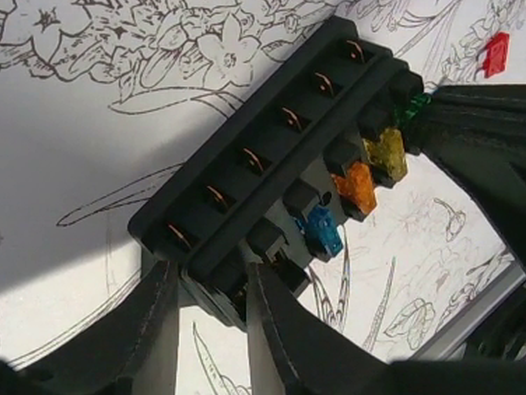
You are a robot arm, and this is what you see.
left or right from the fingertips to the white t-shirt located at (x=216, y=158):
No white t-shirt in this image
fuse box (x, y):
(x=246, y=168)
